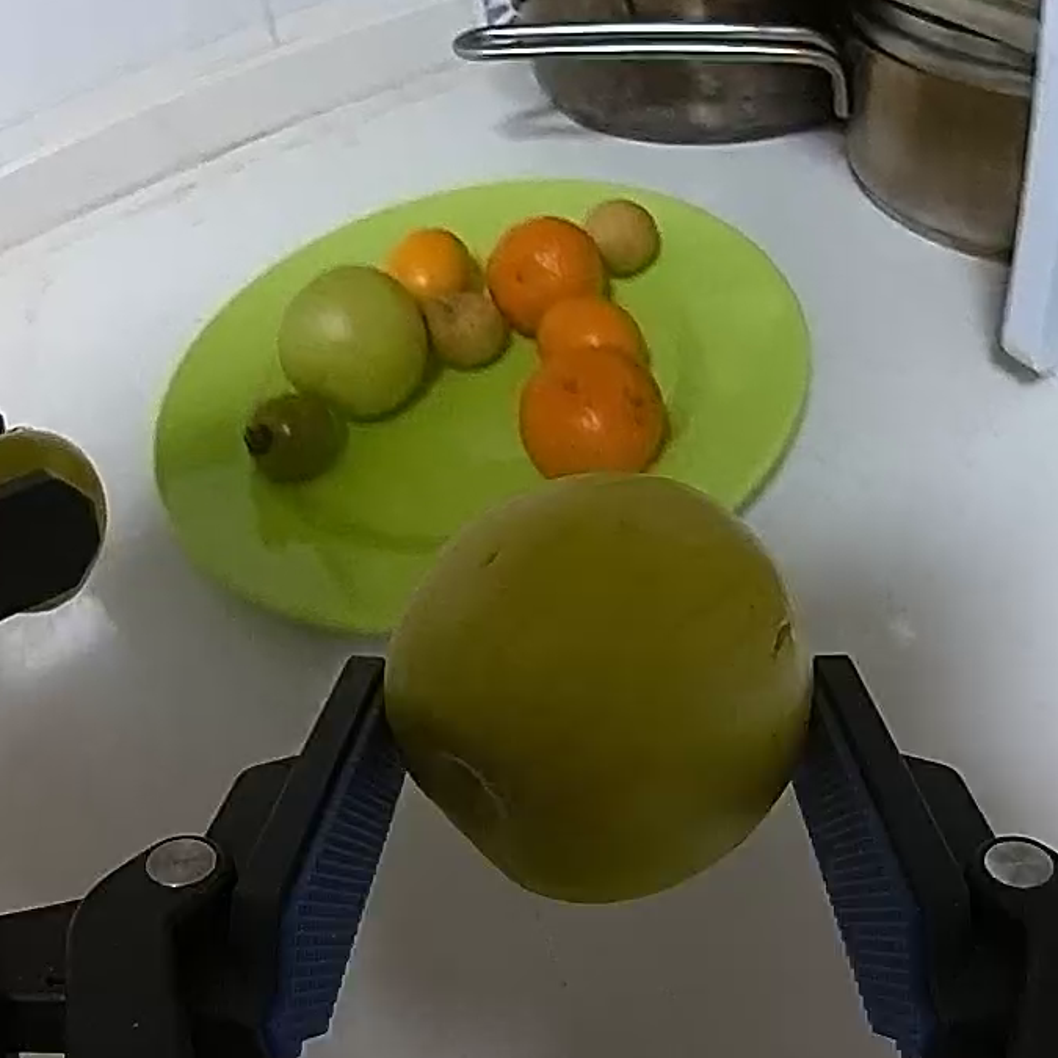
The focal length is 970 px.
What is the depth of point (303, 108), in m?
0.529
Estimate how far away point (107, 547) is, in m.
0.297
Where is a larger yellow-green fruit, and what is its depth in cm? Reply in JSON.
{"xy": [601, 704], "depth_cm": 9.1}
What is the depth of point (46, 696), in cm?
25.3
